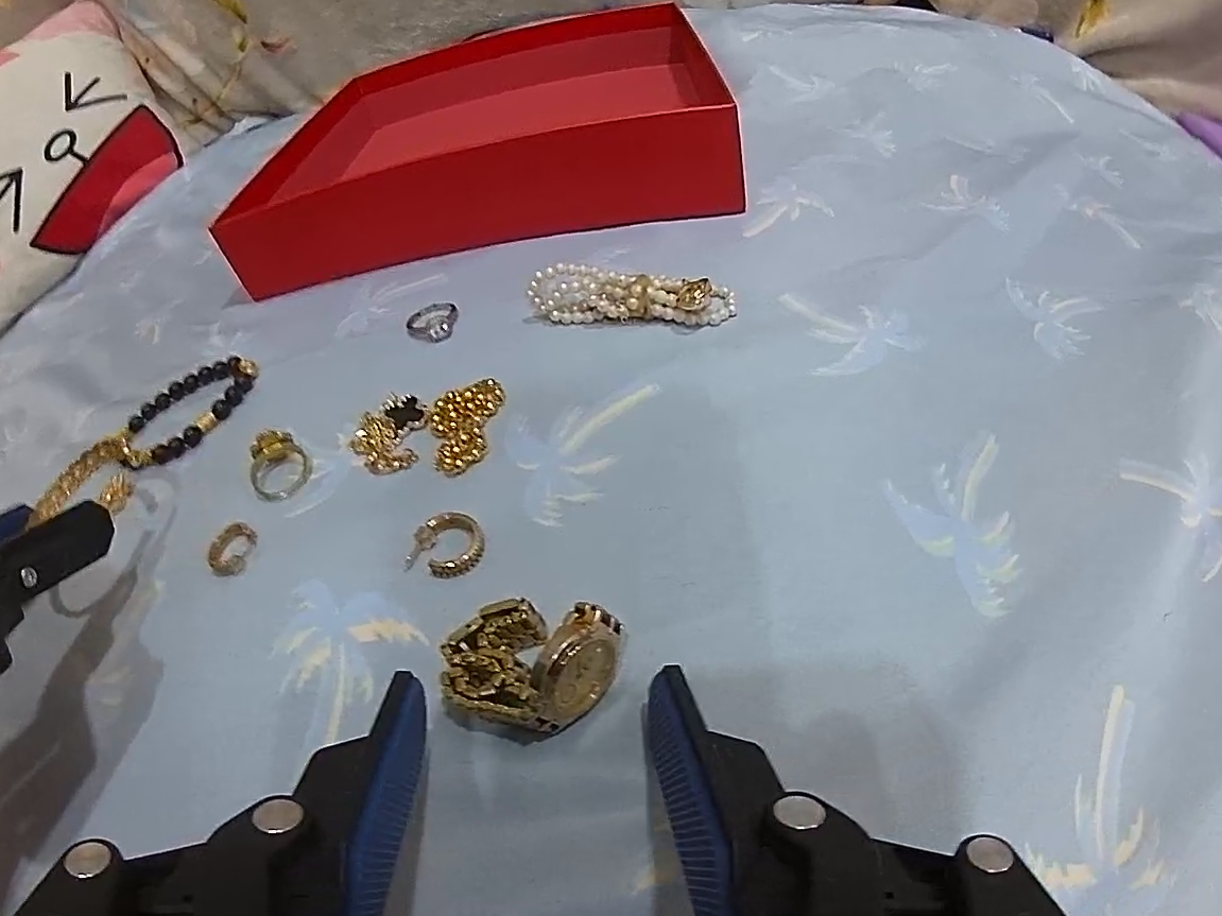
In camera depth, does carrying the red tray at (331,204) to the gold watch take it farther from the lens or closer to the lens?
Closer
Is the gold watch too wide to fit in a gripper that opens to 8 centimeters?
No
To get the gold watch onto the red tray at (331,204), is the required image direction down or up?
Up
